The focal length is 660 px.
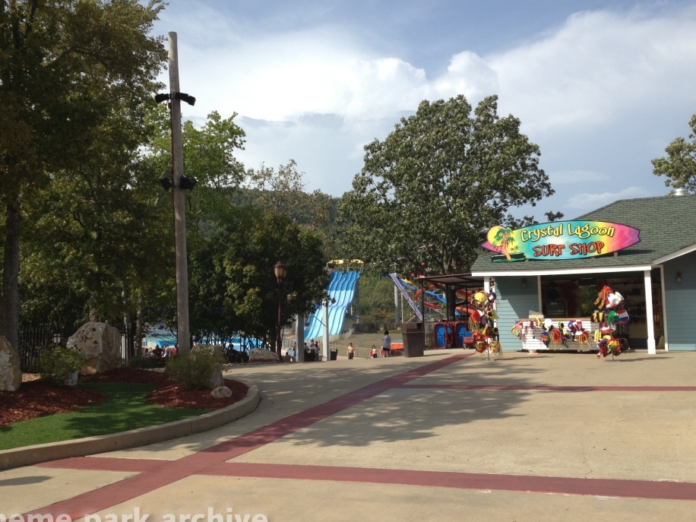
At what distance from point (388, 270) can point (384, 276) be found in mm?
1840

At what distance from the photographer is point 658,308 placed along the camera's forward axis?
72.2 ft

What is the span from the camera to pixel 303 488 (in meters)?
6.78

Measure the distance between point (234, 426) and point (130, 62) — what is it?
8.55 meters

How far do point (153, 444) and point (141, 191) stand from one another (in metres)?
11.1

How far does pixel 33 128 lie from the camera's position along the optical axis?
1169 cm

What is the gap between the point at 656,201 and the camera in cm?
2359

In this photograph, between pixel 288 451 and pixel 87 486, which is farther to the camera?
pixel 288 451

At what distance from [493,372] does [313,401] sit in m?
5.53

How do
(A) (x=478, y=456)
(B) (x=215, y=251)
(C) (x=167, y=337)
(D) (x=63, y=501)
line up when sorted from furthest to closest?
(C) (x=167, y=337) > (B) (x=215, y=251) > (A) (x=478, y=456) > (D) (x=63, y=501)

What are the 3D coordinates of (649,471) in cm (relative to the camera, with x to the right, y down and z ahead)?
(316, 221, 701)

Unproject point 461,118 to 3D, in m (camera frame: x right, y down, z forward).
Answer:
(5.36, -6.71, 31.22)

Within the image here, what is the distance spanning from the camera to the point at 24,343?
16985 millimetres

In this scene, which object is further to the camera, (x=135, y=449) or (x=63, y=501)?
(x=135, y=449)

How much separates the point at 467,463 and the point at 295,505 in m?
2.33

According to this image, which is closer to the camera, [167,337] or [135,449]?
[135,449]

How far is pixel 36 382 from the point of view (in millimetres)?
12263

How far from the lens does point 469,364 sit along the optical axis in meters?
18.7

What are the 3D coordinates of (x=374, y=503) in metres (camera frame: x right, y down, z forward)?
(0.24, 2.26, 6.17)

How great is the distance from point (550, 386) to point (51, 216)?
13094 mm

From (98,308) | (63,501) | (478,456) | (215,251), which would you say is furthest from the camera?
(215,251)

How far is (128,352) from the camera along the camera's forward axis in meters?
21.2

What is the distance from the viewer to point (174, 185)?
12966 mm
